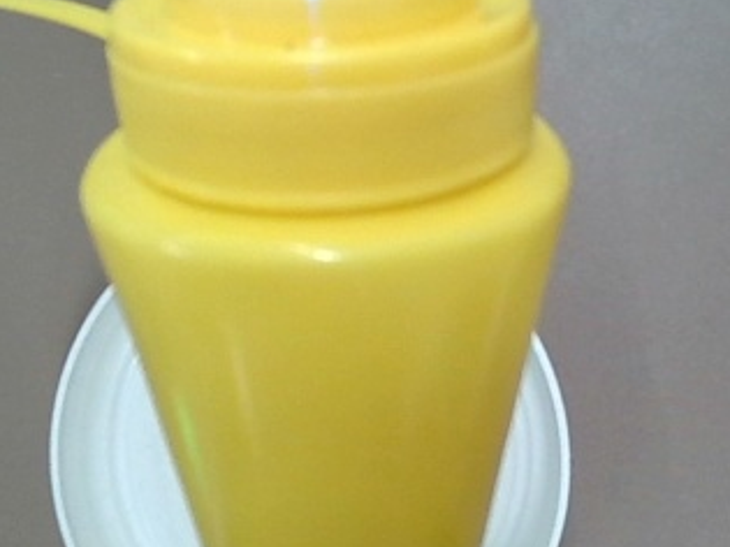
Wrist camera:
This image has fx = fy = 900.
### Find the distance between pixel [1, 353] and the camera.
It's 38.5 centimeters away.

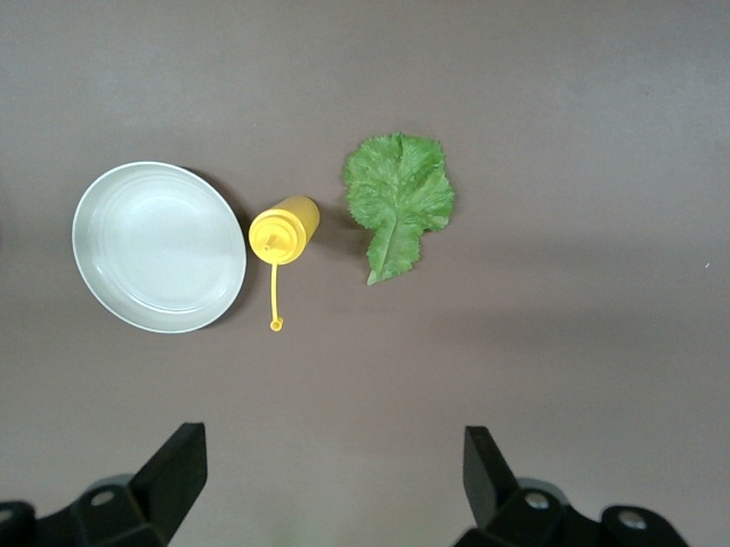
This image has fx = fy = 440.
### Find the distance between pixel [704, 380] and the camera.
It's 54.0 centimeters away.

